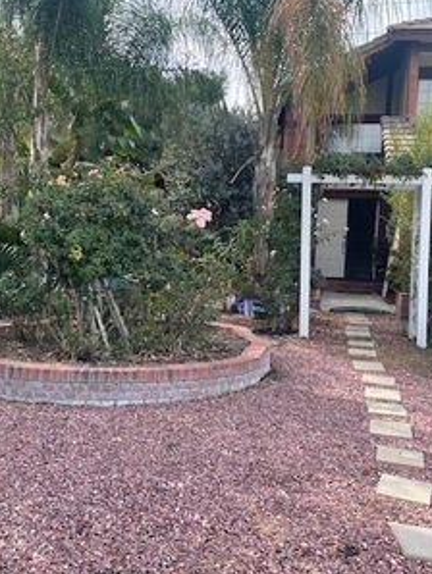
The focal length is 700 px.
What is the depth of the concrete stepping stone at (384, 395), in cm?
597.7
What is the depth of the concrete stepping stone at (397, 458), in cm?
433.2
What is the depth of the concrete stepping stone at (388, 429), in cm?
492.6
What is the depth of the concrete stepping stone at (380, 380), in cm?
651.2
